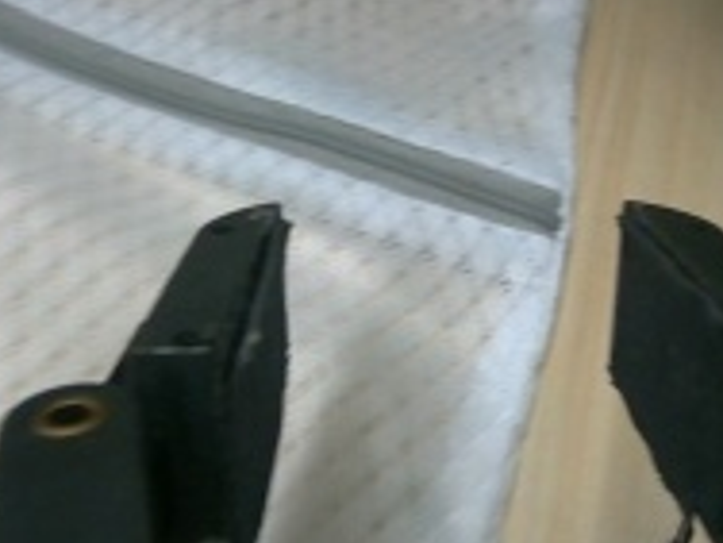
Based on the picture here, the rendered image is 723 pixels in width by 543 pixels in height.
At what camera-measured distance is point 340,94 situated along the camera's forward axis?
0.565 ft

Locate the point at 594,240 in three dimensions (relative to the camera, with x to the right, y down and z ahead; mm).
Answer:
(46, -6, 165)

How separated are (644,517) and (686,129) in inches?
3.43

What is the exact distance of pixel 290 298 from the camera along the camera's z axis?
0.148 m

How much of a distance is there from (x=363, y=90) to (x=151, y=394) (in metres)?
0.115

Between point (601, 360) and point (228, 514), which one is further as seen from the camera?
point (601, 360)

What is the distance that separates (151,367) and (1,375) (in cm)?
7.8

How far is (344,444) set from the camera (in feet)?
0.448

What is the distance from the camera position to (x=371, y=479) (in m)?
0.135

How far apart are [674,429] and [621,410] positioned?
2.58 inches

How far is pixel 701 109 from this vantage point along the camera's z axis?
18.4 centimetres

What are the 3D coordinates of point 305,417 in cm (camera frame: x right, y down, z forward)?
(-0.9, 2.3, 13.7)

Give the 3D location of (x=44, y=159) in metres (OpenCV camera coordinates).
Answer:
(-0.059, -0.021, 0.157)

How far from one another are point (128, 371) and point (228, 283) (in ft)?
0.044

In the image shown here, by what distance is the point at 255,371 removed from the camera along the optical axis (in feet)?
0.259

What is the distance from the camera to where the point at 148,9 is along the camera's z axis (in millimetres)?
179

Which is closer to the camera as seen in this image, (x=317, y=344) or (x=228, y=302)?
(x=228, y=302)

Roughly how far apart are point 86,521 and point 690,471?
5.5cm

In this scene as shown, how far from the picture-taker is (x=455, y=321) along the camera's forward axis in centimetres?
15.1

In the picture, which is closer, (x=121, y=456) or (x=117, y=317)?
(x=121, y=456)

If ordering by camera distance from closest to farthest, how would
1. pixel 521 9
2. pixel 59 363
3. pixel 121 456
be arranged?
pixel 121 456
pixel 59 363
pixel 521 9

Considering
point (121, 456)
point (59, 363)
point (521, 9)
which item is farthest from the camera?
point (521, 9)

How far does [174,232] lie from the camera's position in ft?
0.501
